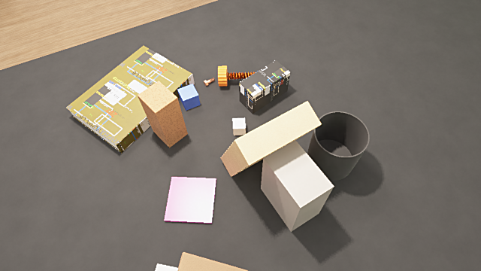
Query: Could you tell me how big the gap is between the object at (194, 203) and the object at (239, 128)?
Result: ~112 mm
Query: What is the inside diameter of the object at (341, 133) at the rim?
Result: ~96 mm
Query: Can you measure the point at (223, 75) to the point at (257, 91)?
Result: ~106 mm
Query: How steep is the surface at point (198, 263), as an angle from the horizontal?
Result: ~25 degrees
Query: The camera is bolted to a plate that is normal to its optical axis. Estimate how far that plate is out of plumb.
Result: ~58 degrees
